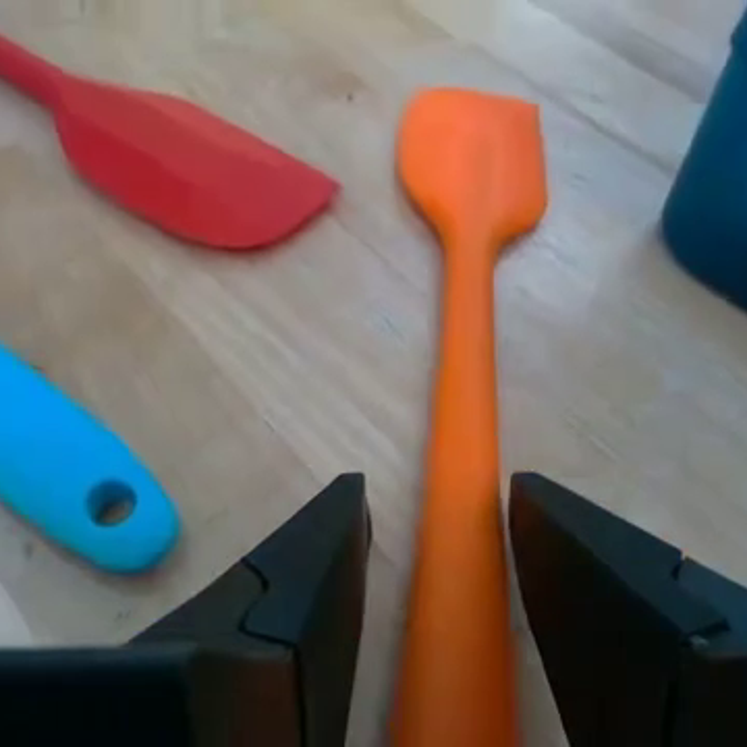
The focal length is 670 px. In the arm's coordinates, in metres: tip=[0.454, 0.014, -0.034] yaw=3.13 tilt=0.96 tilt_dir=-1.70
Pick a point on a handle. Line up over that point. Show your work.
Handle: at (455, 602)
Where the gripper would land: (426, 500)
Offset right in the image: about 0.003 m
Offset up in the image: about -0.017 m
Image right, in the arm's axes = (cos(yaw), sin(yaw)) = (cos(3.13), sin(3.13)) = (-1.000, 0.012)
Image up, in the arm's axes = (-sin(yaw), cos(yaw)) = (-0.012, -1.000)
Move = offset right * image right + offset up * image up = 0.003 * (-1.000, 0.012) + (-0.017) * (-0.012, -1.000) = (-0.003, 0.017) m
New position = tip + move = (0.454, 0.014) + (-0.003, 0.017) = (0.451, 0.031) m
Distance to move = sqrt((-0.003)^2 + 0.017^2) = 0.017 m
Lined up already (within 0.02 m)? 0.017 < 0.02, so yes
